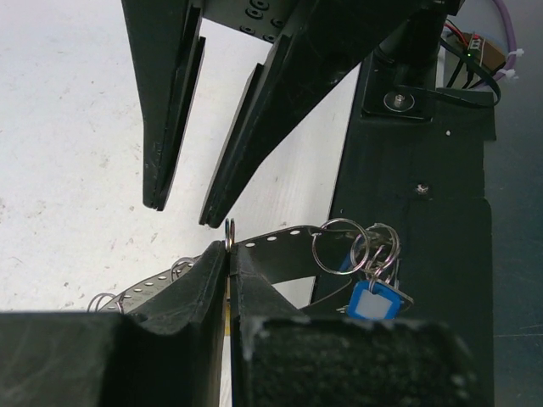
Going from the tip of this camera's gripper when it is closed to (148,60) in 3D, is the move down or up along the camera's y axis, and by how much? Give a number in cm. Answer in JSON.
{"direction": "up", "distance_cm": 5.8}

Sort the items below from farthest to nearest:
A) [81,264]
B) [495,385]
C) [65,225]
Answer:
[65,225] → [81,264] → [495,385]

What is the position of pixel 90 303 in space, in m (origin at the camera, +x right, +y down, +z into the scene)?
(-0.163, 0.090, 0.316)

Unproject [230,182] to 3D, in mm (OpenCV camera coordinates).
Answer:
(-14, -7, 125)

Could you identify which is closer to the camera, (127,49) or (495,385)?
(495,385)

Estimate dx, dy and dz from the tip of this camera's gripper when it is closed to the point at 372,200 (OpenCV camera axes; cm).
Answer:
(10.9, -2.1, 19.6)

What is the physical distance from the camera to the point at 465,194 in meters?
0.338

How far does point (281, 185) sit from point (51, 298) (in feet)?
0.791

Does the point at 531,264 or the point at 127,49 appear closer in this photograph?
the point at 531,264

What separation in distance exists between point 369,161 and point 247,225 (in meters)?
0.135

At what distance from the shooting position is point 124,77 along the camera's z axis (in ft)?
1.539

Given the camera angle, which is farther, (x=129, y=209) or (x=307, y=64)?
(x=129, y=209)

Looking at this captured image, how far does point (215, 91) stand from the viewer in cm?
43.8

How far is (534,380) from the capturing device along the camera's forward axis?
264mm

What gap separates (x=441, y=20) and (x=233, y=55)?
0.772ft

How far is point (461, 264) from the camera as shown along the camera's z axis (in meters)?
0.307

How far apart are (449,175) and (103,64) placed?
1.479 feet

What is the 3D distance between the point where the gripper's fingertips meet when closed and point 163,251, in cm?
20.8

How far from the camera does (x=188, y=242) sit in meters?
0.339

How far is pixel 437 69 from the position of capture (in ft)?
1.385

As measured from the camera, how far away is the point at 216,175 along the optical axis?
0.422 feet

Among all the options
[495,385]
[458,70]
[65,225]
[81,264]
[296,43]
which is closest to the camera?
[296,43]

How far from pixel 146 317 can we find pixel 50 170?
0.404 metres

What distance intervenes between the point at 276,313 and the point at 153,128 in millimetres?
69

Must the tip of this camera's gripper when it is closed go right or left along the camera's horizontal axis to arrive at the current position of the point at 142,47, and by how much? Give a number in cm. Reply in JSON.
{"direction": "left", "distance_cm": 1.7}

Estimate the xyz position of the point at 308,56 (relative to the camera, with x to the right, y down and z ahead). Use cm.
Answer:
(0.9, -3.8, 9.6)

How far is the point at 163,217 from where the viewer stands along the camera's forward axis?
0.355 meters
